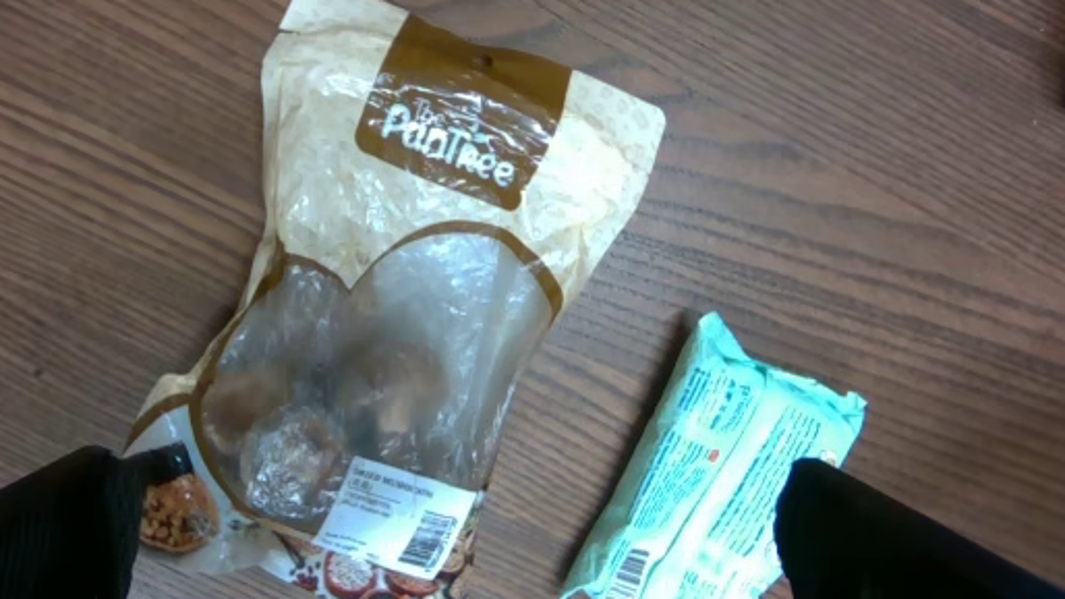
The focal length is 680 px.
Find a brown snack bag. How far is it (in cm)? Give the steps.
Position in the image: (461, 156)
Edge pixels: (292, 580), (481, 49)
Span in pixels = √((481 − 292)² + (580 − 49)²) = 564 px
Physical span ≈ 20.7 cm
Depth = focal length × physical span ÷ span in pixels = 680 × 20.7 ÷ 564 = 25.0 cm
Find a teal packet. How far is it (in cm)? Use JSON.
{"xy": [678, 562], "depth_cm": 26.4}
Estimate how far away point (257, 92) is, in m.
0.266
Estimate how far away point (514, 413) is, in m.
0.277
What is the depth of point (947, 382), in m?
0.291
